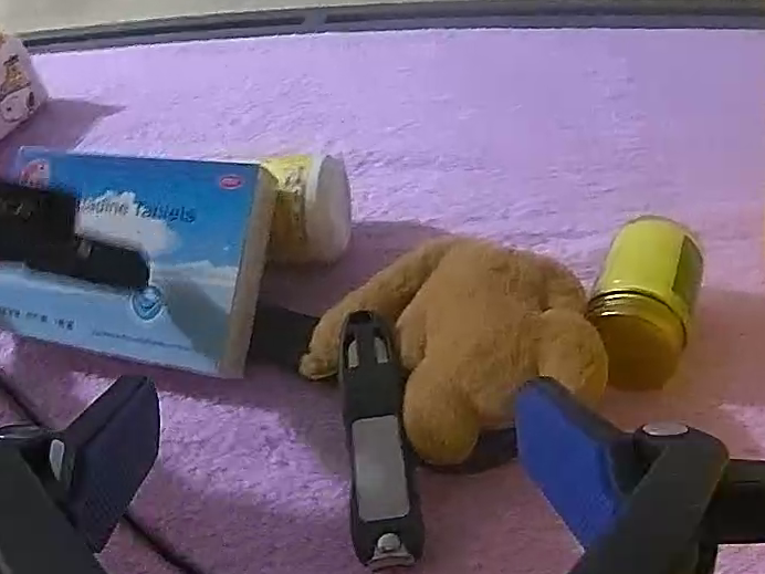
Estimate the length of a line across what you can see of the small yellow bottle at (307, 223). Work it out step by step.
Physical size ≈ 4.5 cm
Edge pixels: (302, 154), (310, 264)
Size in the image = √((310 − 302)² + (264 − 154)²) = 110 px
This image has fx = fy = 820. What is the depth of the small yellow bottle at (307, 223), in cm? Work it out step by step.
Distance = focal length × physical size ÷ size in the image = 820 × 4.5 ÷ 110 = 33.5 cm
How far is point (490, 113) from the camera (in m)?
0.422
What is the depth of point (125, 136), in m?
0.465
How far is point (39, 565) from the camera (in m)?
0.064
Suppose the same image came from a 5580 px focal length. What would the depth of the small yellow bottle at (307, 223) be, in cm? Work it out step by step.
Distance = focal length × physical size ÷ size in the image = 5580 × 4.5 ÷ 110 = 228.3 cm
